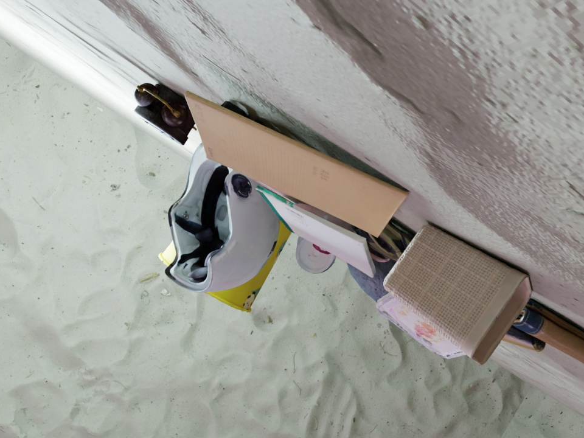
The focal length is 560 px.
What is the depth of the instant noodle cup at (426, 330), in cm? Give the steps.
Opposite edges: (380, 298), (456, 357)
Real span ≈ 13.3 cm
Apparent span = sqrt((456 - 380)^2 + (357 - 298)^2) = 96 px
Depth = focal length * real span / apparent span = 560 * 13.3 / 96 = 77.6 cm
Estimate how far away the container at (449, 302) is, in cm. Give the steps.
Opposite edges: (404, 250), (511, 325)
Real span ≈ 12.9 cm
Apparent span = sqrt((511 - 404)^2 + (325 - 250)^2) = 131 px
Depth = focal length * real span / apparent span = 560 * 12.9 / 131 = 55.1 cm
